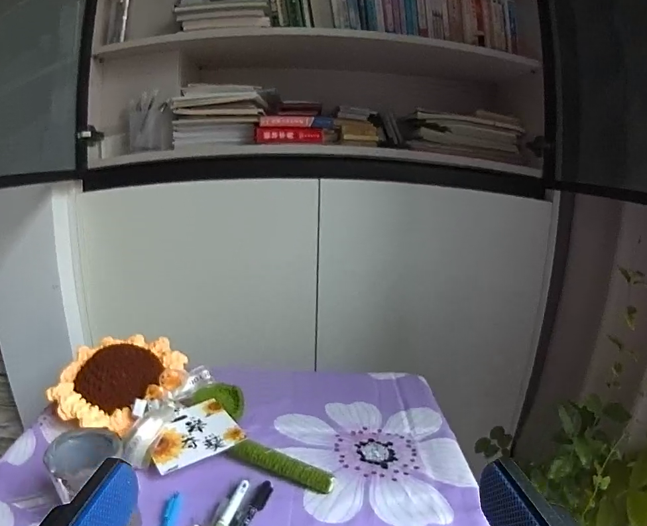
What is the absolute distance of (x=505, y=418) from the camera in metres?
0.919

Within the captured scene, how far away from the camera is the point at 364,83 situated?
41.31 inches

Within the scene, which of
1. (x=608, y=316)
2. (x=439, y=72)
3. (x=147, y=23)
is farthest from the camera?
(x=439, y=72)

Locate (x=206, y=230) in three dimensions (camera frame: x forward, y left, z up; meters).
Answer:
(0.789, 0.230, 0.069)

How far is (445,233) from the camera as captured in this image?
32.08 inches

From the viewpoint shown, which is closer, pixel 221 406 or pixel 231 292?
pixel 221 406

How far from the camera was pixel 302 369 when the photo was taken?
859mm

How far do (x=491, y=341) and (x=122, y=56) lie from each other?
106.3 cm

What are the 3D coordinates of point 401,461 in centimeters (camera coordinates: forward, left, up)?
(42.2, -9.2, -22.4)

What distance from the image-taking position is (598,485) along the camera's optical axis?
1.418 feet

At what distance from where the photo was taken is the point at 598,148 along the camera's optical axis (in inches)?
26.02

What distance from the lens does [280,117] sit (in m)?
0.772

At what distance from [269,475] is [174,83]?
80.8 cm

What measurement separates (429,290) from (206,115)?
59.3 cm

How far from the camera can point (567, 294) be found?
0.841 m

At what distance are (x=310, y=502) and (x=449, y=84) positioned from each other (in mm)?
1091

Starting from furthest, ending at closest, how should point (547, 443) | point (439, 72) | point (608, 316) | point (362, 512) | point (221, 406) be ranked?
point (439, 72) → point (547, 443) → point (608, 316) → point (221, 406) → point (362, 512)

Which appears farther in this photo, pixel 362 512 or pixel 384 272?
pixel 384 272

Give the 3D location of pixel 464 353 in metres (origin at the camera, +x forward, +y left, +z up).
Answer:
(0.873, -0.321, -0.197)

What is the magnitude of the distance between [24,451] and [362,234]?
688 millimetres

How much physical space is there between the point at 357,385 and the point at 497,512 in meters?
0.529

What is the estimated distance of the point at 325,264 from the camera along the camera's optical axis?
2.678 feet

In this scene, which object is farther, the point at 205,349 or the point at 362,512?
the point at 205,349
